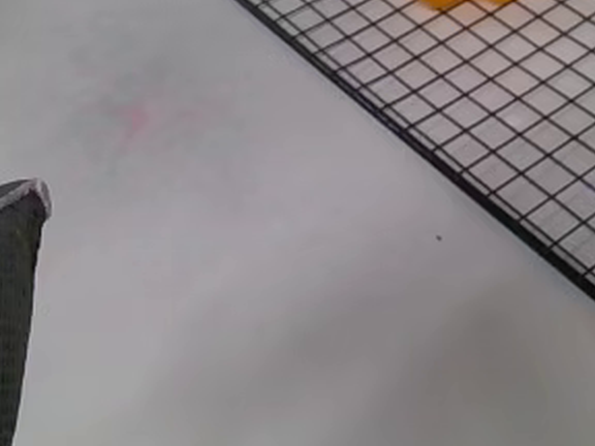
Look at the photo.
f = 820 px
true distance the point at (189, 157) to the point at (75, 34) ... 3.3 in
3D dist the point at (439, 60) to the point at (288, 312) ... 4.6 in
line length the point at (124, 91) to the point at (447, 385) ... 6.1 in
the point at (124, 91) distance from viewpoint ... 11.6 in
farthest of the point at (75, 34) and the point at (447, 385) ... The point at (75, 34)
